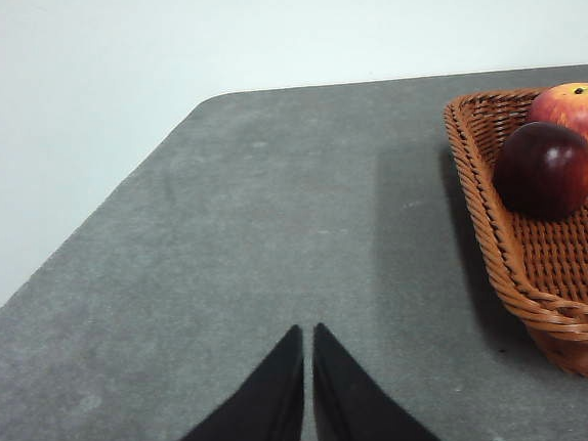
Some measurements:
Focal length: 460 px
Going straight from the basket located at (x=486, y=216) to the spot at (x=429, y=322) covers 2.8 inches.
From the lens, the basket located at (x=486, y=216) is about 10.0 inches away.
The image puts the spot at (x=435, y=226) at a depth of 14.1 inches.
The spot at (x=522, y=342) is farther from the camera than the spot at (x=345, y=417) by 6.9 inches.
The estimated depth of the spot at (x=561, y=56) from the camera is 25.5 inches.
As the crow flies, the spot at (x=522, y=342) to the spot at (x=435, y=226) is 4.9 inches.
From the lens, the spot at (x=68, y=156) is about 32.4 inches away.
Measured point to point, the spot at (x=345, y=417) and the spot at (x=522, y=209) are 11.7 inches apart.
